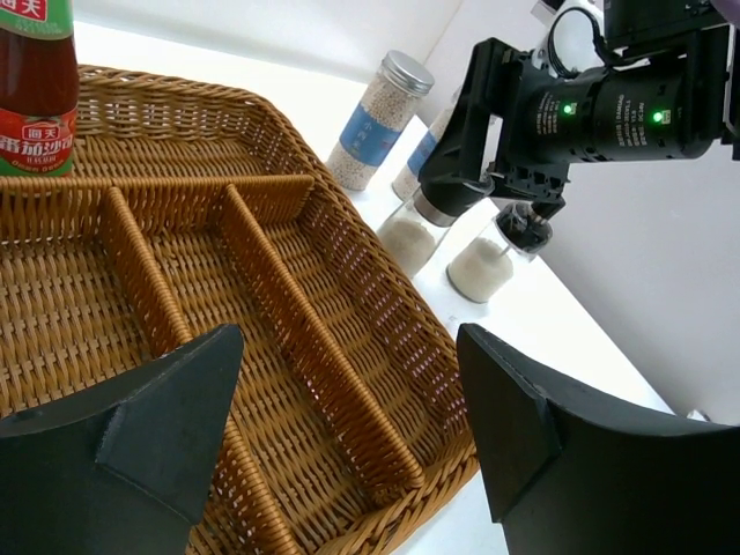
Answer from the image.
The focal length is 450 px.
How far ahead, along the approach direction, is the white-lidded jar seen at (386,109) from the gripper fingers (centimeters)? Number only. 35.7
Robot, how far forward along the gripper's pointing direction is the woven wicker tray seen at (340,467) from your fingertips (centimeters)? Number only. 1.3
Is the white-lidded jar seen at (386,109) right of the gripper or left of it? right
